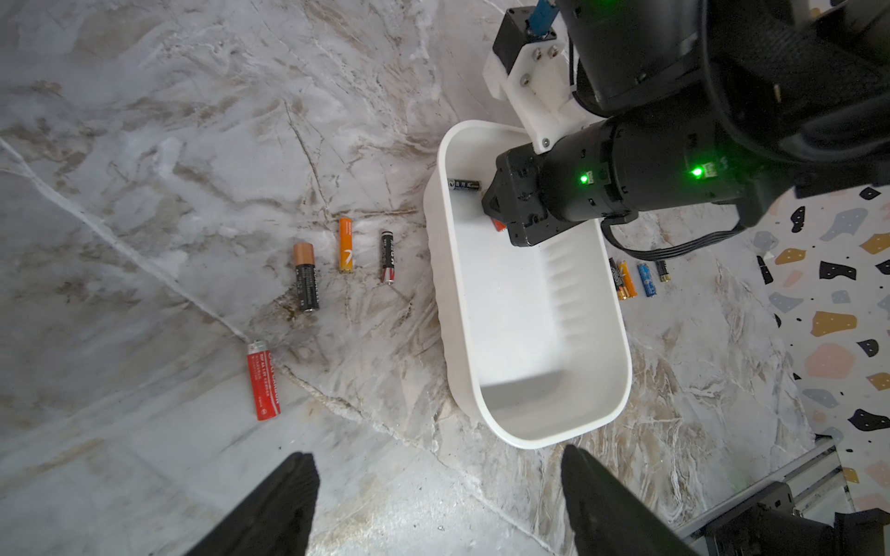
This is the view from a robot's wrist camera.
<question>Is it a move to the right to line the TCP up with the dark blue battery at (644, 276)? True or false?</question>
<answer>true</answer>
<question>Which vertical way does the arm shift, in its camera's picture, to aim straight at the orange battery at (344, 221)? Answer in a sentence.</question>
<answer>In the wrist camera frame, the gripper points at the orange battery at (344, 221) by going up.</answer>
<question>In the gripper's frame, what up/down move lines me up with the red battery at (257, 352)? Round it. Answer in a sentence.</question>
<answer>In the gripper's own frame, the vertical correction needed to align with the red battery at (257, 352) is 0.04 metres down.</answer>
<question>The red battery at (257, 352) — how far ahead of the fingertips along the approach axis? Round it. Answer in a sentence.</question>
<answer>Moving straight along its axis, the tool tip reaches the level of the red battery at (257, 352) after 0.11 metres.</answer>
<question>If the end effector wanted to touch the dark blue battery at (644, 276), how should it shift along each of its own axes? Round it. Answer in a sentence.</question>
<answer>In the tool frame, the offset from the fingertips to the dark blue battery at (644, 276) is 0.27 metres right, 0.08 metres down and 0.32 metres forward.</answer>
